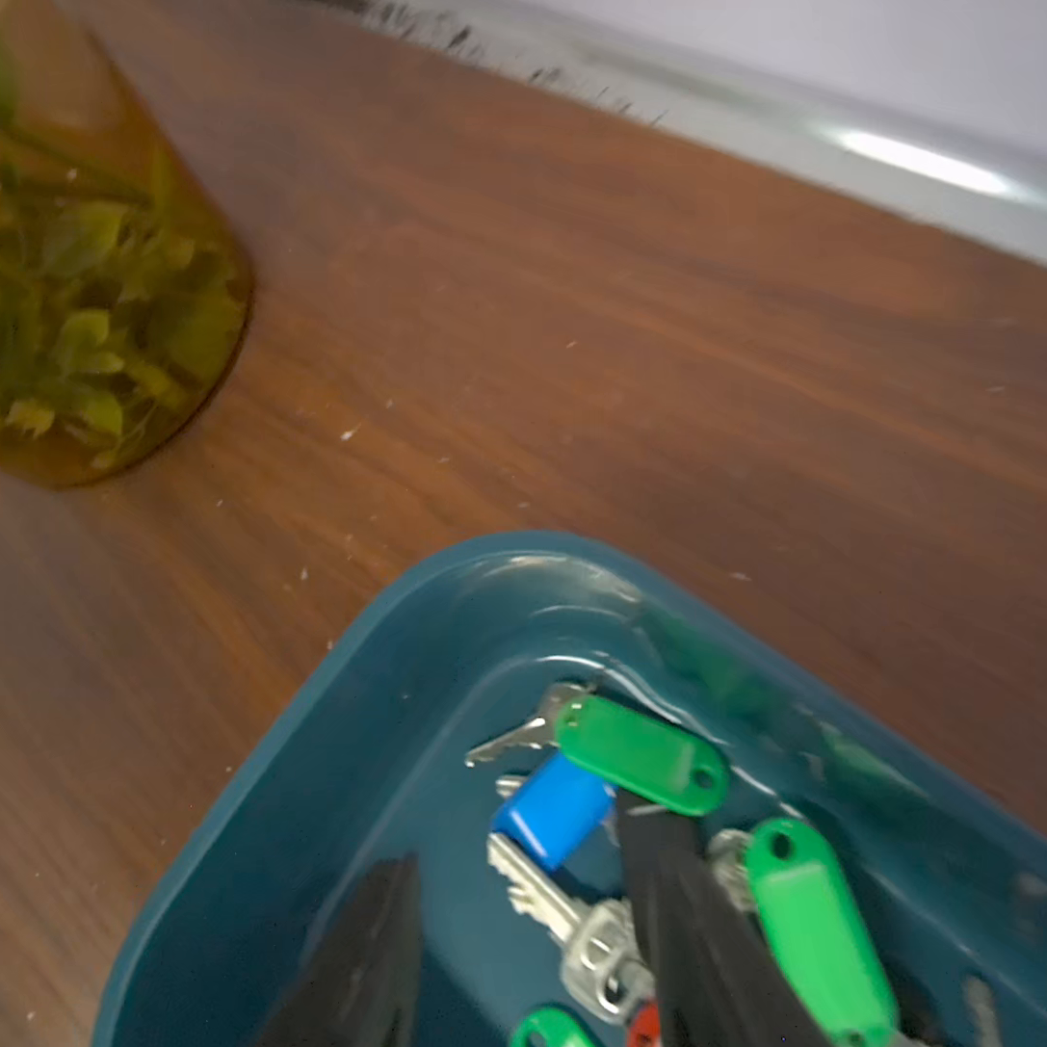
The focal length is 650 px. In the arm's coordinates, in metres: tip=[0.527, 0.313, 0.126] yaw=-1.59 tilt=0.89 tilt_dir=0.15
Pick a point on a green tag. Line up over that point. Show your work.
Green tag: at (541, 1041)
Going straight down, the gripper lands at: (575, 865)
Error right in the picture: about -0.011 m
Error up in the picture: about -0.041 m
Picture right, in the arm's axes = (cos(yaw), sin(yaw)) = (cos(-1.59), sin(-1.59)) = (-0.019, -1.000)
Picture up, in the arm's axes = (-sin(yaw), cos(yaw)) = (1.000, -0.019)
Move = error right * picture right + error up * picture up = -0.011 * (-0.019, -1.000) + (-0.041) * (1.000, -0.019) = (-0.041, 0.012) m
Goal = tip + move = (0.527, 0.313) + (-0.041, 0.012) = (0.486, 0.325) m
Distance to move = sqrt((-0.041)^2 + 0.012^2) = 0.043 m
Lined up already (within 0.02 m)? 0.043 >= 0.02, so no
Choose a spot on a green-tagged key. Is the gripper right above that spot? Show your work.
Green-tagged key: at (650, 756)
Going straight down, the gripper lands at: (575, 865)
Error right in the picture: about 0.022 m
Error up in the picture: about 0.026 m
Picture right, in the arm's axes = (cos(yaw), sin(yaw)) = (cos(-1.59), sin(-1.59)) = (-0.019, -1.000)
Picture up, in the arm's axes = (-sin(yaw), cos(yaw)) = (1.000, -0.019)
Move = error right * picture right + error up * picture up = 0.022 * (-0.019, -1.000) + 0.026 * (1.000, -0.019) = (0.026, -0.022) m
Goal = tip + move = (0.527, 0.313) + (0.026, -0.022) = (0.553, 0.291) m
Distance to move = sqrt(0.026^2 + (-0.022)^2) = 0.034 m
Lined up (within 0.02 m)? 0.034 >= 0.02, so no
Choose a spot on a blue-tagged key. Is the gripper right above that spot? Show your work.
Blue-tagged key: at (561, 804)
Going straight down, the gripper lands at: (575, 865)
Error right in the picture: about -0.003 m
Error up in the picture: about 0.015 m
Picture right, in the arm's axes = (cos(yaw), sin(yaw)) = (cos(-1.59), sin(-1.59)) = (-0.019, -1.000)
Picture up, in the arm's axes = (-sin(yaw), cos(yaw)) = (1.000, -0.019)
Move = error right * picture right + error up * picture up = -0.003 * (-0.019, -1.000) + 0.015 * (1.000, -0.019) = (0.015, 0.003) m
Goal = tip + move = (0.527, 0.313) + (0.015, 0.003) = (0.542, 0.316) m
Distance to move = sqrt(0.015^2 + 0.003^2) = 0.015 m
Lined up (within 0.02 m)? 0.015 < 0.02, so yes
